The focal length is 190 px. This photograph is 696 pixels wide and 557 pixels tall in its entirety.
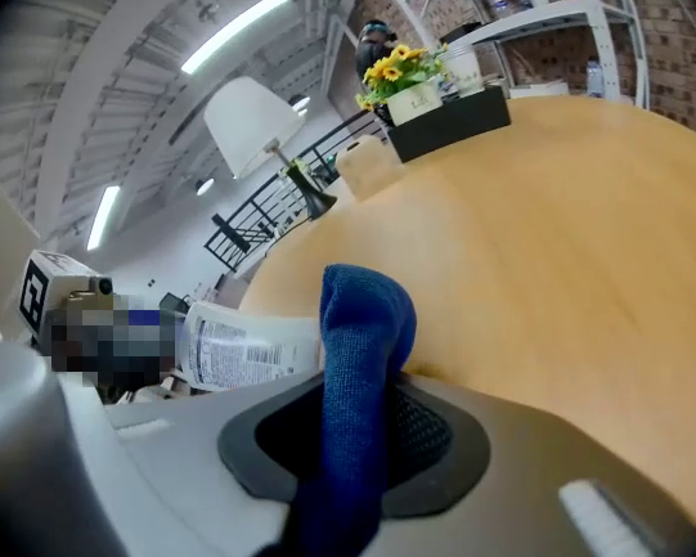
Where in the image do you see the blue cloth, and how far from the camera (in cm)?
(367, 324), 9.0 cm

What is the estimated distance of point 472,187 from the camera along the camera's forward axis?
20.2 centimetres

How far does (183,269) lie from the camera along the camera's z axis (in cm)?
343.4

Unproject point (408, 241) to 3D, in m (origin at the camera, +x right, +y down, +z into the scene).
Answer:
(0.069, -0.043, 0.214)

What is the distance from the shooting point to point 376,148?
36.9 cm

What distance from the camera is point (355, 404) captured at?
75 millimetres

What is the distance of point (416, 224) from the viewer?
8.80 inches

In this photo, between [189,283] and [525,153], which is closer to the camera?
[525,153]

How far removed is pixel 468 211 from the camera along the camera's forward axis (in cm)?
18.2

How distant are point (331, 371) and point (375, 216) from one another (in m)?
0.264

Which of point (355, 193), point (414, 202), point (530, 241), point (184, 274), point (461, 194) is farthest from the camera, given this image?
point (184, 274)

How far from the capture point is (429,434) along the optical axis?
0.061m

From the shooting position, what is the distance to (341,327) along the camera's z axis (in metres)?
0.092

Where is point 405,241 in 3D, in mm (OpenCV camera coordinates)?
(66, -43, 215)

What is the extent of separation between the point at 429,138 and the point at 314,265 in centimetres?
34.7

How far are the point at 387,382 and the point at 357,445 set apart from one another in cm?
3.3

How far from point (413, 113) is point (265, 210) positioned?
3433mm

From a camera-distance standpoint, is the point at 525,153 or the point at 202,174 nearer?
the point at 525,153
